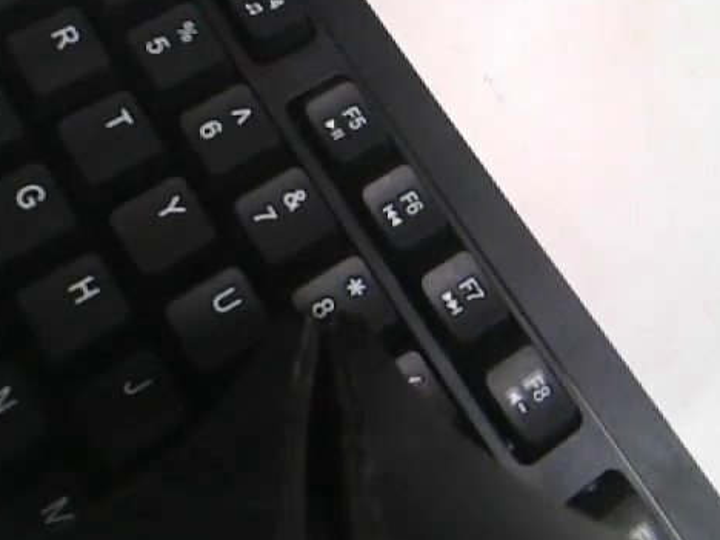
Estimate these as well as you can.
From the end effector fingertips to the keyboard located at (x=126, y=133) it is 5.8 centimeters.
